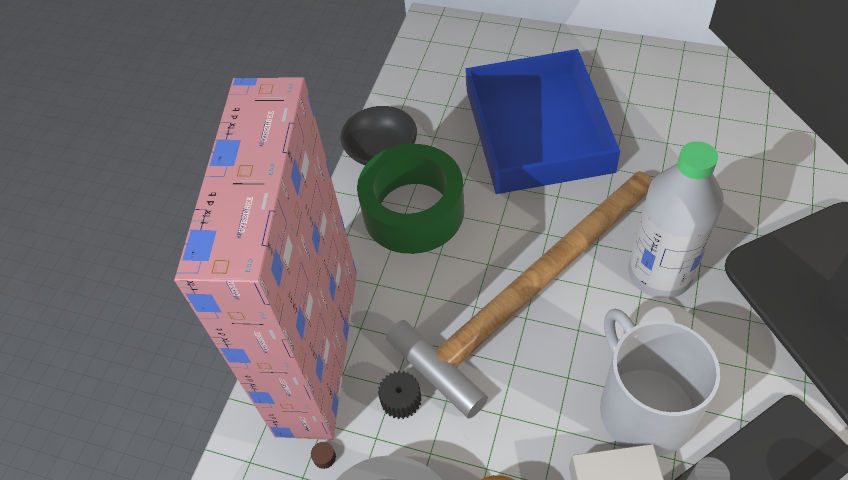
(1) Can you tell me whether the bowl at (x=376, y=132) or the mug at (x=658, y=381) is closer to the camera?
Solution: the mug
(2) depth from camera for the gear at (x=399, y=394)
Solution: roughly 710 mm
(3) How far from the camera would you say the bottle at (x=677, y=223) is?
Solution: roughly 671 mm
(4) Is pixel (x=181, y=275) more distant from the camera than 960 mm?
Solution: no
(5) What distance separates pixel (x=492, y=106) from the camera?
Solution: roughly 929 mm
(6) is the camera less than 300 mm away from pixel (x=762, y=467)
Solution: no
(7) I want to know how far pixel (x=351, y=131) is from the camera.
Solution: roughly 906 mm
